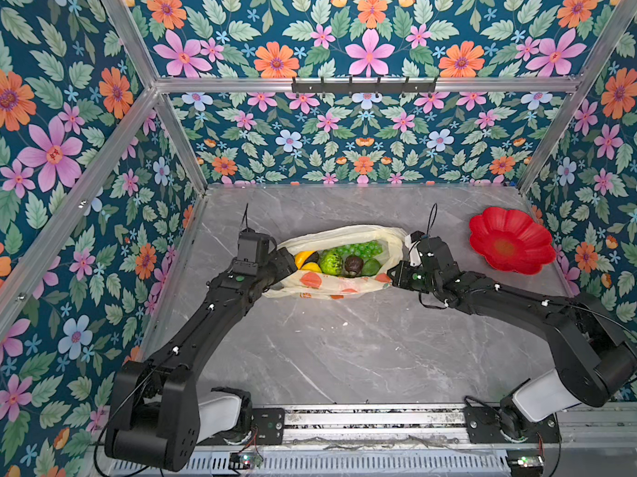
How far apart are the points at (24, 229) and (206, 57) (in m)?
0.576
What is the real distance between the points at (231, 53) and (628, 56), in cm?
99.4
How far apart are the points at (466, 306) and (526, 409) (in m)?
0.213
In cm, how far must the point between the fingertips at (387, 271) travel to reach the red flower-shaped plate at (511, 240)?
46.0
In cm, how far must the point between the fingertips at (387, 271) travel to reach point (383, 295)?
9.6
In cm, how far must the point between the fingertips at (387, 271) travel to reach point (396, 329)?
15.6
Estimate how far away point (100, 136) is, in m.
0.780
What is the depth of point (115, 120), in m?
0.824
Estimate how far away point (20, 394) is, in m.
0.590
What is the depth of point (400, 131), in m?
1.101
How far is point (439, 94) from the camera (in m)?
0.998
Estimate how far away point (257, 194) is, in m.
1.219
